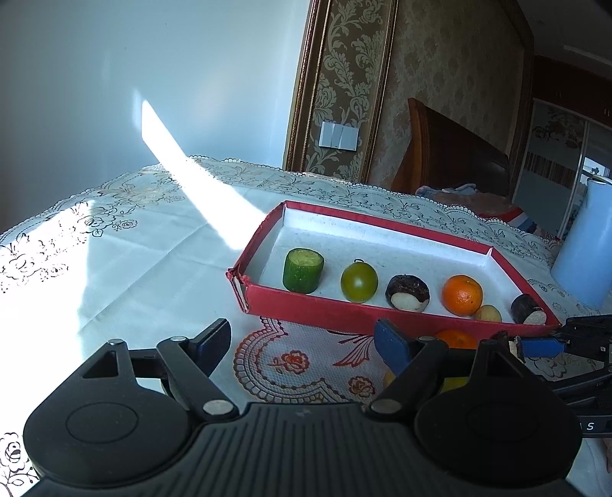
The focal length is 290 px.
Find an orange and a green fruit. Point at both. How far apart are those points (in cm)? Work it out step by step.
Orange: at (462, 292), depth ≈ 23.5 cm
Green fruit: at (360, 278), depth ≈ 23.4 cm
Gap across the image ≈ 10.2 cm
Depth gap = 23.5 − 23.4 = 0.1 cm
Total distance = √(gap across the image² + depth gap²) = √(10.2² + 0.1²) = 10.2 cm
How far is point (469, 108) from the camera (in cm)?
146.1
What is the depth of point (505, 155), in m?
2.07
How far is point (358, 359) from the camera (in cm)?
19.0
